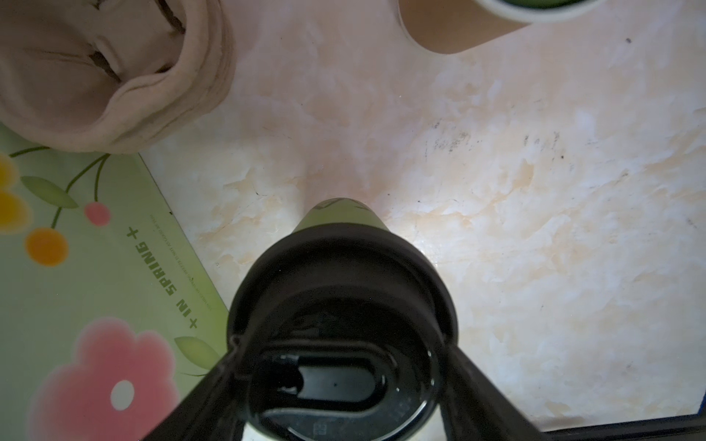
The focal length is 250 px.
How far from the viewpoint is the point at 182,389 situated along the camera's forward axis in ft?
0.48

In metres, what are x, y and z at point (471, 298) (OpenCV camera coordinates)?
(0.114, 0.075, 0.218)

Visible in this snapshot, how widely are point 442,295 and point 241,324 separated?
0.08m

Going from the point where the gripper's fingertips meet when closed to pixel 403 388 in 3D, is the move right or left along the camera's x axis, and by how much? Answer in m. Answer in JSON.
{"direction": "right", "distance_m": 0.022}

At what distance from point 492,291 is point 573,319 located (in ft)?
0.27

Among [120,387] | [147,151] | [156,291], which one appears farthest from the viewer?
[147,151]

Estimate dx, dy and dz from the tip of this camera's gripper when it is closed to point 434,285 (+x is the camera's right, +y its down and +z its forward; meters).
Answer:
(0.036, -0.023, 0.000)

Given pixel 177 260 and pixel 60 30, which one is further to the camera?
pixel 177 260

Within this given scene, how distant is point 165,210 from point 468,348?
0.935ft

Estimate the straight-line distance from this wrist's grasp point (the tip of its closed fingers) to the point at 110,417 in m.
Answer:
0.11

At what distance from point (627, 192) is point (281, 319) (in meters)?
0.27

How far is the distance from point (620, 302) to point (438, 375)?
0.841 feet

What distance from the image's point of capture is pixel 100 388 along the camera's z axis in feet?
0.36

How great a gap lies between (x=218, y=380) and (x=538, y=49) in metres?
0.24

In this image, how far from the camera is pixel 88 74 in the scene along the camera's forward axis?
0.13m

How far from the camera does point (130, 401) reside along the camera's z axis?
0.390 feet

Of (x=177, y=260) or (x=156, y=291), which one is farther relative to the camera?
(x=177, y=260)

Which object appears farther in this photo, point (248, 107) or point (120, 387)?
point (248, 107)

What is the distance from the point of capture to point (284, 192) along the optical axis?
191 mm

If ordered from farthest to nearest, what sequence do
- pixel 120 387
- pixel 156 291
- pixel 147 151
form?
pixel 147 151 → pixel 156 291 → pixel 120 387

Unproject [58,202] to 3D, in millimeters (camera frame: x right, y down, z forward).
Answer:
(-139, -3, 120)

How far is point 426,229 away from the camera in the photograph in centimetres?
20.0

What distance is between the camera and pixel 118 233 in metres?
0.15

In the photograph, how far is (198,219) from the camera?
0.20 m

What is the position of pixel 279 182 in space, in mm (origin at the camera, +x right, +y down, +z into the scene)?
(-48, -19, 189)

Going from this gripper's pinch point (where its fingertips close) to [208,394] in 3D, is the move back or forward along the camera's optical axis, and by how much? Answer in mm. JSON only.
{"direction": "back", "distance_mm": 26}

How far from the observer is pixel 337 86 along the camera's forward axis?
0.17 metres
